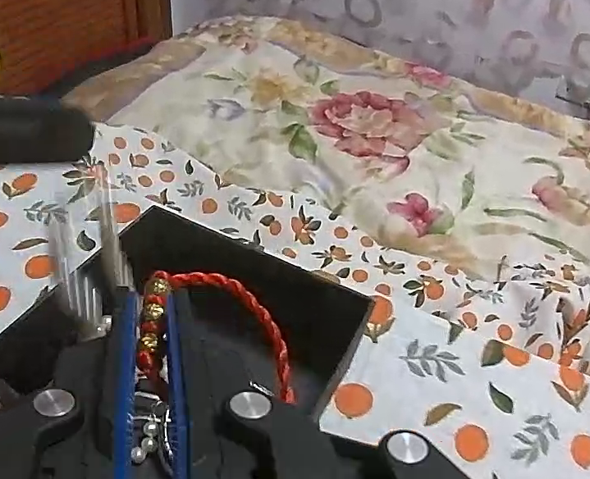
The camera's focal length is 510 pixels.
Going straight from point 440,380 to the black open box at 327,333 covers 0.08 metres.
The black open box at 327,333 sits 0.25 metres from the camera.
The straight-line distance between point 301,10 and point 491,297 is 1.75 metres.
From the viewpoint of this photo, point 301,10 is 2.00 metres away.
The range from the camera to point 491,297 is 0.60 metres.
